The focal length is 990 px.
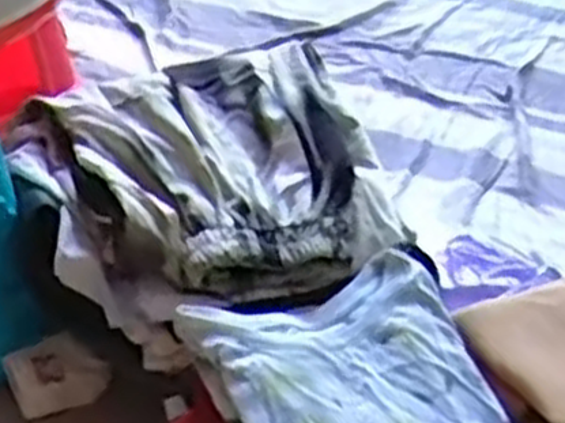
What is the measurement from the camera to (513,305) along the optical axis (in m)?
0.747

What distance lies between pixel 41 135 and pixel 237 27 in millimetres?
483

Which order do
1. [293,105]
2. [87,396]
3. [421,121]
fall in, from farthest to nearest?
[421,121] > [293,105] > [87,396]

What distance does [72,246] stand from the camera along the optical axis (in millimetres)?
691

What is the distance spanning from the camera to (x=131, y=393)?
72.0cm

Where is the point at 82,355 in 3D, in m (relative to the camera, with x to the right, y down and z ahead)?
(-0.150, 0.109, 0.740)

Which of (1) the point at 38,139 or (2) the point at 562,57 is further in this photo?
(2) the point at 562,57

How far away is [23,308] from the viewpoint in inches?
28.96

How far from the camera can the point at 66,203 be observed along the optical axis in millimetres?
719

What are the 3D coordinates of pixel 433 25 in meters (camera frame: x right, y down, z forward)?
(0.187, -0.232, 1.249)

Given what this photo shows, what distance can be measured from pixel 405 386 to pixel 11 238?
30.0cm

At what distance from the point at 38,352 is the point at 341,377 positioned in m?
0.236

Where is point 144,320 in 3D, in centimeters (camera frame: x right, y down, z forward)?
(-9.7, 7.7, 69.8)

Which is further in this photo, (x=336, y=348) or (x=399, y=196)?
(x=399, y=196)

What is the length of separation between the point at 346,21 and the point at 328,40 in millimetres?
34

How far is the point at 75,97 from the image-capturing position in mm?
799

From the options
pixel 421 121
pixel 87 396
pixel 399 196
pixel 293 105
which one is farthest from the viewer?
pixel 421 121

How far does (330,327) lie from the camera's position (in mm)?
676

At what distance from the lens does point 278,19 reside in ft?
4.075

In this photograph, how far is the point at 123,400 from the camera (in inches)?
28.18

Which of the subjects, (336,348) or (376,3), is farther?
(376,3)

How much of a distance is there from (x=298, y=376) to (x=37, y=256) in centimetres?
22.1

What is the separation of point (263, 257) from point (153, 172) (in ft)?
0.361
